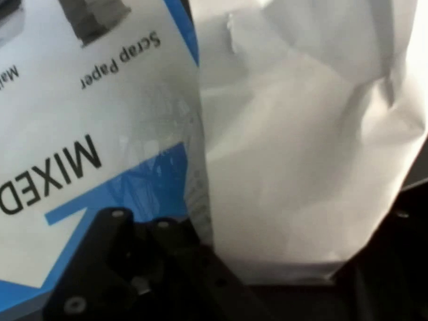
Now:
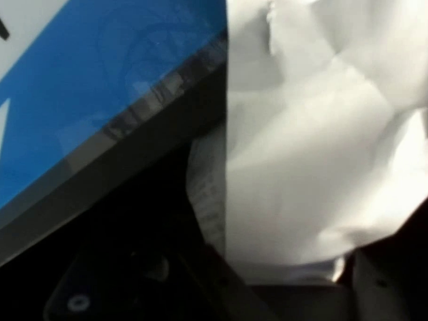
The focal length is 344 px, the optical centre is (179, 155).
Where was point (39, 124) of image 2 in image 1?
hidden
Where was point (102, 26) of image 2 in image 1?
[175, 175]
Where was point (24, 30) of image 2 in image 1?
[113, 165]
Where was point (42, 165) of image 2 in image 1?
hidden
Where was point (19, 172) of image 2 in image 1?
hidden
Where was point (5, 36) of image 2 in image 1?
[96, 165]
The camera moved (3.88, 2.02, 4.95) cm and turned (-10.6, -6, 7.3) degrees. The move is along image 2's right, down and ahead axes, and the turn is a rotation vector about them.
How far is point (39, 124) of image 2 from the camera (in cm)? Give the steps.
In image 1: hidden, so can't triangulate
Depth ≈ 13.1 cm
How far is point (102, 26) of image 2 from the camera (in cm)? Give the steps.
In image 1: (175, 175)
Lens distortion: small
Corrected for the turn = (175, 175) rotated by (10.6, 6, -7.3) degrees = (210, 109)
Shift in x = 210 - 102 = 108 px
Pixels from centre = 210 - 179 = 31 px
Depth = (focal length · move right - pixels from centre · move ahead) / shift = (344 · 3.88 - 31 · 4.95) / 108 = (1334.72 - 153.45) / 108 = 1181.27 / 108 = 10.9 cm
